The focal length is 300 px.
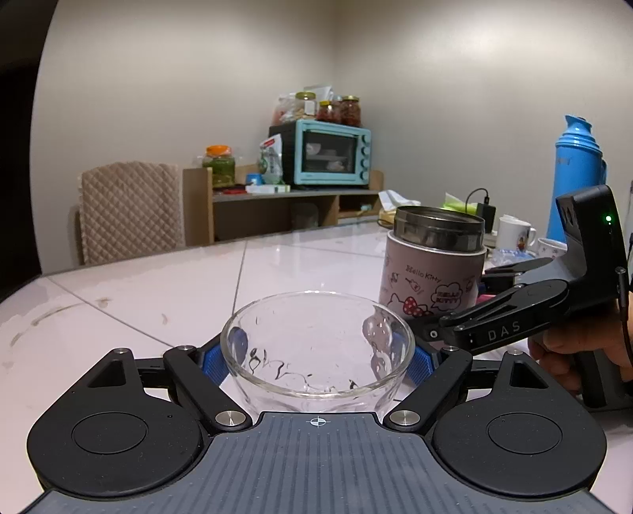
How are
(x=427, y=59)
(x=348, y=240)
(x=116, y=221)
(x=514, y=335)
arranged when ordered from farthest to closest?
(x=427, y=59) > (x=116, y=221) > (x=348, y=240) > (x=514, y=335)

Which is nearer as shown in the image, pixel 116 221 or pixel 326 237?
pixel 326 237

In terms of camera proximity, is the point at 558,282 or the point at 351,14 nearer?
the point at 558,282

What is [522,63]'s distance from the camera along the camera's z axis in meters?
0.762

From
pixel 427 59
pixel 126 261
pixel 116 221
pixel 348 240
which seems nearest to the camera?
pixel 126 261

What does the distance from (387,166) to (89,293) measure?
133.7cm

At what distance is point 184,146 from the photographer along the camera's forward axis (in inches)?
44.90

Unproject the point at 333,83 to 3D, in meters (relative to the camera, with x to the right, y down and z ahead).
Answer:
(0.088, -1.028, 1.512)

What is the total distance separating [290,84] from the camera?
136.1 centimetres

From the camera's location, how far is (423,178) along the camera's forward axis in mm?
1228

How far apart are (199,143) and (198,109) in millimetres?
161

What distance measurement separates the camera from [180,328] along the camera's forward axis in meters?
0.278

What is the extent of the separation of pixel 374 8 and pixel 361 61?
0.364m

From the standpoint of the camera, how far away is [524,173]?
34.95 inches

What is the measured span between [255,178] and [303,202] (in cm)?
25.0

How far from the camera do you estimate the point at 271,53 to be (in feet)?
4.104

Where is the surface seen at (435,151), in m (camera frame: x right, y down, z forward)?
(0.507, -0.472, 1.160)

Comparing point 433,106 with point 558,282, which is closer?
point 558,282

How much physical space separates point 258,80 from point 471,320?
1.481 metres

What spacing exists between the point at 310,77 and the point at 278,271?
1.406m

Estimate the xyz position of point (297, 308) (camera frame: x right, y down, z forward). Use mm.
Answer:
(-10, 22, 140)

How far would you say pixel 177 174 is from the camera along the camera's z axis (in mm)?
1060

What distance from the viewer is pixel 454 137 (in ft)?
3.534
